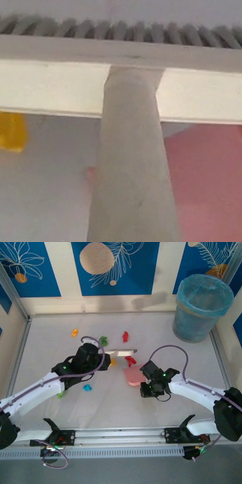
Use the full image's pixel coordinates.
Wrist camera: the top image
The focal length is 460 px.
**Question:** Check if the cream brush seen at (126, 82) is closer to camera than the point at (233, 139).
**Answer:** yes

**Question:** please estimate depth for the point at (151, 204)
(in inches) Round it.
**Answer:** 4in

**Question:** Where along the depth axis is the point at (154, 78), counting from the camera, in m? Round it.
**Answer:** 0.18m

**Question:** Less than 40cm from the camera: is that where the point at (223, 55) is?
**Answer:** yes

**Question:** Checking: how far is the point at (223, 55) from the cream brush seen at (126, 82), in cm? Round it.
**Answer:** 5cm

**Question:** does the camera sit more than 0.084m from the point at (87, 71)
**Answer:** yes

